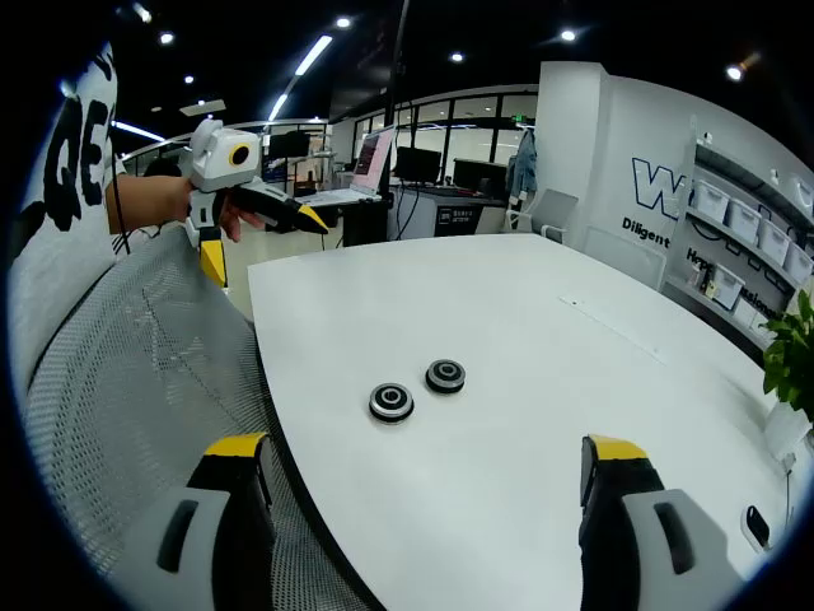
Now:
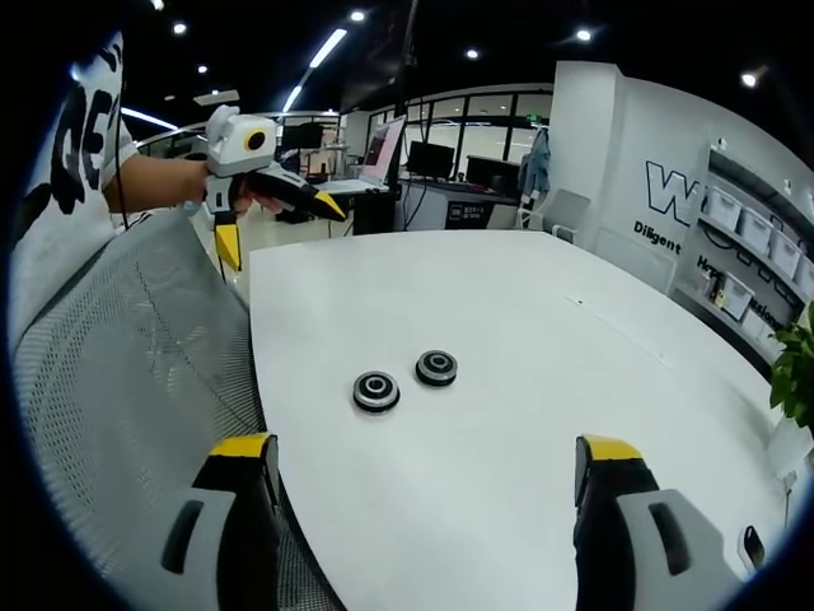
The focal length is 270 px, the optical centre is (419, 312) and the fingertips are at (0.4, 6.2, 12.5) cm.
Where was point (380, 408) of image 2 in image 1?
[396, 418]
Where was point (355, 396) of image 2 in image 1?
[372, 407]
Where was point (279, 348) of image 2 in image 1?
[288, 362]
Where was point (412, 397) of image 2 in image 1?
[425, 406]
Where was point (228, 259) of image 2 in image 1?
[214, 275]
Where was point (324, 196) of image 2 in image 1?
[307, 210]
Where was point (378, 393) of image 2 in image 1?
[393, 404]
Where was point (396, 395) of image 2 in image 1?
[410, 405]
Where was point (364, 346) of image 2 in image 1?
[373, 358]
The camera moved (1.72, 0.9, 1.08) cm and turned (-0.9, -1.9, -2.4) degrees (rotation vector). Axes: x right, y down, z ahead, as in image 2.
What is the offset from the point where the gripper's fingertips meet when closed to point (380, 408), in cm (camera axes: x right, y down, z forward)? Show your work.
In image 1: (396, 418)
Lens distortion: small
Corrected for the turn = (396, 418) rotated by (0.9, 1.9, 2.4) degrees = (401, 412)
Shift in x = 401 − 380 = 21 px
Pixels from centre = 401 − 419 = -18 px
Depth = (focal length × move right − pixels from centre × move ahead) ÷ shift = (270 × 1.72 − (-18) × 1.08) ÷ 21 = (464.4 − (-19.44)) ÷ 21 = 483.84 ÷ 21 = 23.0 cm
Right of the camera ≈ -3.5 cm
Down from the camera ≈ 8.7 cm
Offset = (right, down, depth) − fingertips = (-3.5, 8.7, 23.0) − (0.4, 6.2, 12.5) = (-3.9, 2.5, 10.5) cm
If I closed now, would that point be between the fingertips? no
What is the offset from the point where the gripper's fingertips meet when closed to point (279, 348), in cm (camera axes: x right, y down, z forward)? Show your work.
In image 1: (288, 362)
Lens distortion: too large to triangulate
Estimated depth ≈ 29.1 cm
Right of the camera ≈ -16.8 cm
Down from the camera ≈ 4.3 cm
Offset = (right, down, depth) − fingertips = (-16.8, 4.3, 29.1) − (0.4, 6.2, 12.5) = (-17.2, -1.9, 16.6) cm
If I closed now, would that point be between the fingertips? no
